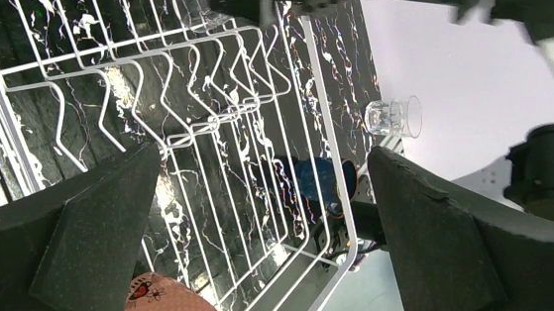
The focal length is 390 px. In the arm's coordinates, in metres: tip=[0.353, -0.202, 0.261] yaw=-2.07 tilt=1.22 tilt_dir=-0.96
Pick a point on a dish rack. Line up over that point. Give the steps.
Dish rack: pixel (95, 71)
Where the gripper would land: (24, 148)
Gap right in the image ≈ 0.050 m
Gap up in the image ≈ 0.071 m
Image right, in the arm's axes = (cos(yaw), sin(yaw)) = (cos(-2.07), sin(-2.07)) = (-0.479, -0.878)
Image up, in the arm's axes = (-sin(yaw), cos(yaw)) = (0.878, -0.479)
Move = gap right × image right + gap up × image up = 0.050 × (-0.479, -0.878) + 0.071 × (0.878, -0.479) = (0.038, -0.078) m
Goal = tip + move = (0.353, -0.202) + (0.038, -0.078) = (0.391, -0.280) m
Length of the move = √(0.038² + (-0.078)²) = 0.087 m
Lined up before moving (within 0.02 m)? 0.087 ≥ 0.02, so no
